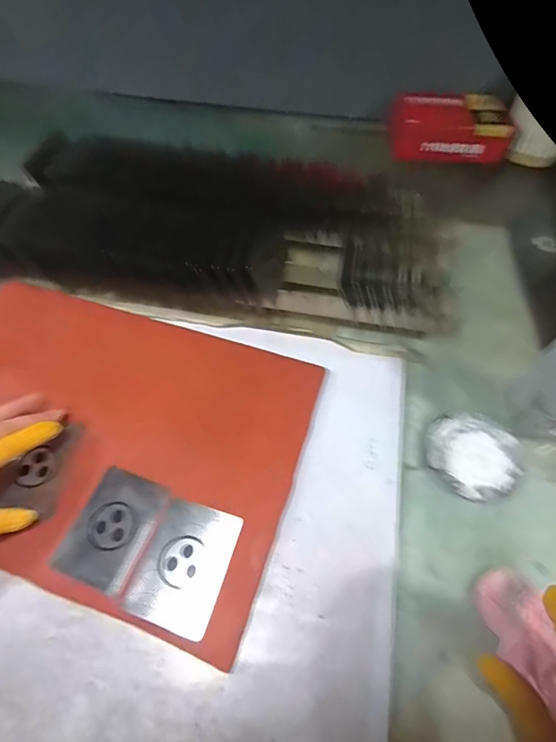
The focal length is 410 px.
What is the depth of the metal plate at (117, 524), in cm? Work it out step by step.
Edges: (137, 475), (83, 583)
Actual span ≈ 9.9 cm
Span in the image = √((137 - 83)² + (583 - 475)²) = 121 px
Depth = focal length × actual span / span in the image = 410 × 9.9 / 121 = 33.5 cm
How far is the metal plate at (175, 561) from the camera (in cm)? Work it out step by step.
Edges: (203, 505), (158, 627)
Actual span ≈ 10.2 cm
Span in the image = √((203 - 158)² + (627 - 505)²) = 130 px
Depth = focal length × actual span / span in the image = 410 × 10.2 / 130 = 32.2 cm
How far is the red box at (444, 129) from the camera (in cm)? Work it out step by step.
Edges: (388, 127), (515, 130)
Actual span ≈ 19.2 cm
Span in the image = √((515 - 388)² + (130 - 127)²) = 127 px
Depth = focal length × actual span / span in the image = 410 × 19.2 / 127 = 62.0 cm
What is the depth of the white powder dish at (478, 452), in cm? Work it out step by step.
Edges: (424, 457), (518, 457)
Actual span ≈ 8.7 cm
Span in the image = 518 - 424 = 94 px
Depth = focal length × actual span / span in the image = 410 × 8.7 / 94 = 37.9 cm
